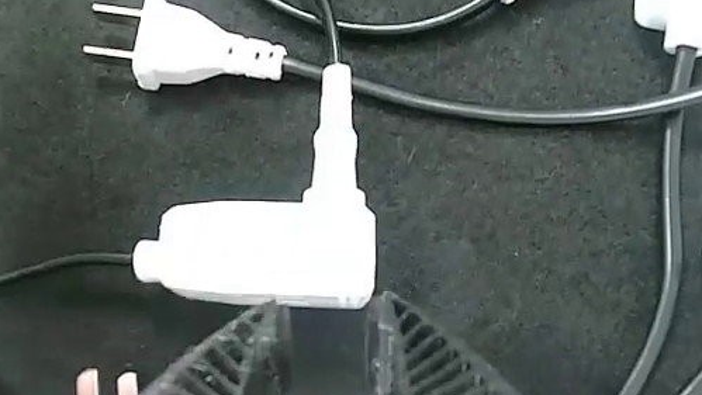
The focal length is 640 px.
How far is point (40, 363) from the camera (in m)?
0.165
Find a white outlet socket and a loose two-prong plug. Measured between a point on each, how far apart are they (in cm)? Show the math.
White outlet socket: pixel (255, 253), depth ≈ 14.1 cm
Loose two-prong plug: pixel (179, 45), depth ≈ 17.0 cm
Gap across the image ≈ 5.9 cm
Depth gap = 17.0 − 14.1 = 2.9 cm
Straight-line distance = √(gap across the image² + depth gap²) = √(5.9² + 2.9²) = 6.6 cm
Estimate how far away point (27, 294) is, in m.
0.168
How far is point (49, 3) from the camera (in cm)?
18.5
